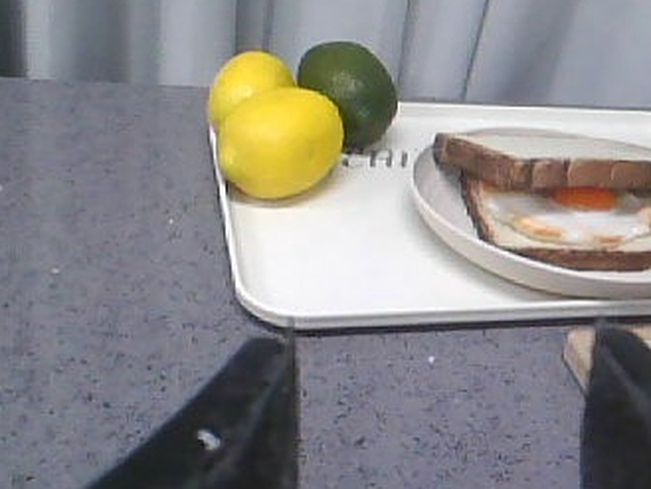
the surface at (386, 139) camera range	68.4 centimetres
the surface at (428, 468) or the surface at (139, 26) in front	the surface at (428, 468)
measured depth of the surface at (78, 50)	74.2 centimetres
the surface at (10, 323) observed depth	47.0 centimetres
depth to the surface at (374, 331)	48.8 centimetres
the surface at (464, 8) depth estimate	74.5 centimetres
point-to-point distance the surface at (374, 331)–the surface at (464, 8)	35.4 centimetres
